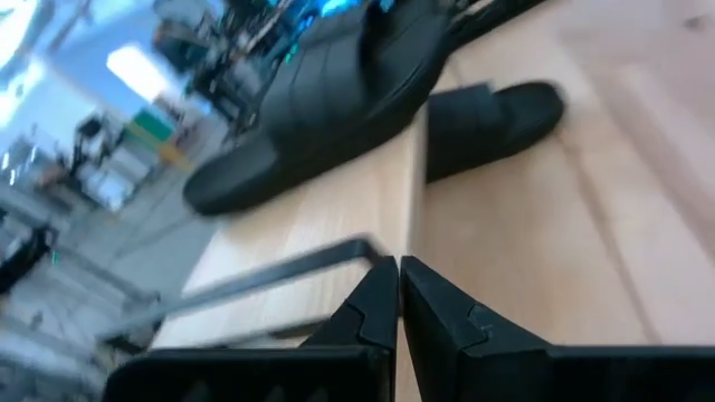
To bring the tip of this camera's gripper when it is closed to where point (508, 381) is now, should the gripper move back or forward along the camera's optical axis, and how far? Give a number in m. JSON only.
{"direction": "back", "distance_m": 0.067}

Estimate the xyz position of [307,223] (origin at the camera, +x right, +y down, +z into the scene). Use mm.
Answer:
(-35, 13, 241)

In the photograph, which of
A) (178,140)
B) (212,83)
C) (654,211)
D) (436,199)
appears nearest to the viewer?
(654,211)

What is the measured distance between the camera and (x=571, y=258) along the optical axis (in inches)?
10.66

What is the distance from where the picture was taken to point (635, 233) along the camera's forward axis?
0.838 feet

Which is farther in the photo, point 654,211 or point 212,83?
point 212,83

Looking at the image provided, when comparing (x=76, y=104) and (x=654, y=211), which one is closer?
(x=654, y=211)

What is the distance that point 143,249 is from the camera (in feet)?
11.844

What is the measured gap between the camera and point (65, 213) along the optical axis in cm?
428.6

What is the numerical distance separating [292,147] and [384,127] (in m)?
0.071

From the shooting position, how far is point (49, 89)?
13.461 feet

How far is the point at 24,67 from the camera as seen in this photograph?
12.997 ft

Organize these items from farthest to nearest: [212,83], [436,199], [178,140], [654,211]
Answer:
1. [178,140]
2. [212,83]
3. [436,199]
4. [654,211]

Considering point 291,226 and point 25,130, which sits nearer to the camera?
point 291,226

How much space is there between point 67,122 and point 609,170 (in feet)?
17.880

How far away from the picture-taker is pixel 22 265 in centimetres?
206.8

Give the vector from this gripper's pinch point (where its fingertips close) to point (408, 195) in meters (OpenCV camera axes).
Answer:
(0.015, -0.024, 0.085)

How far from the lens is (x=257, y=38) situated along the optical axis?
4266 mm

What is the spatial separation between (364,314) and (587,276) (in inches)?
9.75

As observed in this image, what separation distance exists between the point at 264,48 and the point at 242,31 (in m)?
0.326

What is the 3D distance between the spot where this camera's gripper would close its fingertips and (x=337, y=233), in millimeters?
103

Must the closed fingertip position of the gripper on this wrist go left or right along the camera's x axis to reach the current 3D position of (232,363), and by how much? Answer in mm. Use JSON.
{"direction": "left", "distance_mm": 23}

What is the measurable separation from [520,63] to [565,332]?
1.305 feet

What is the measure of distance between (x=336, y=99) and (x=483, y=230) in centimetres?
18.7

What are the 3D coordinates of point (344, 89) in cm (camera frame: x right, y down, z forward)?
(-1.1, -7.8, 24.5)

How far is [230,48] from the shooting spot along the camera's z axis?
161.04 inches

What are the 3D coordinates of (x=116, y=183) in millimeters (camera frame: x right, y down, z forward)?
(-3107, -268, 4572)
